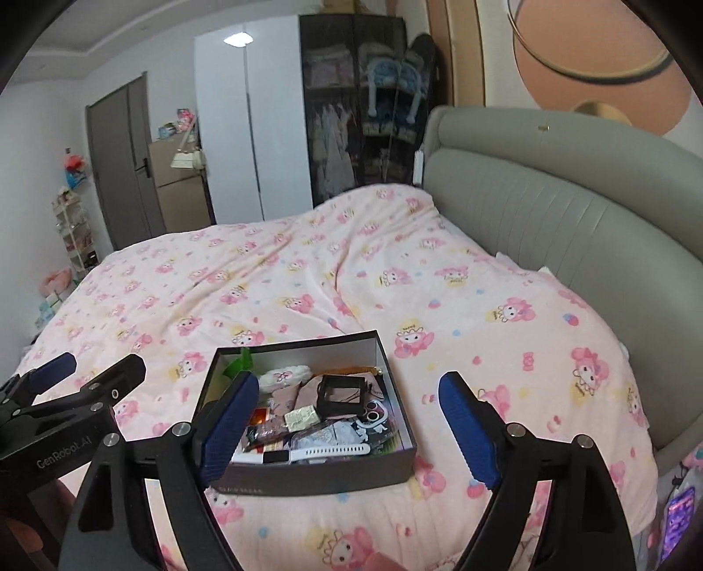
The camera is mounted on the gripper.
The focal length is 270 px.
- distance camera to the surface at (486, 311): 0.483 m
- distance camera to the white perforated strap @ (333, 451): 0.323 m
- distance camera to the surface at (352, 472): 0.282 m
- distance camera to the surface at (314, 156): 1.751 m
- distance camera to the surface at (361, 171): 1.860 m
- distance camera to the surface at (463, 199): 0.927 m
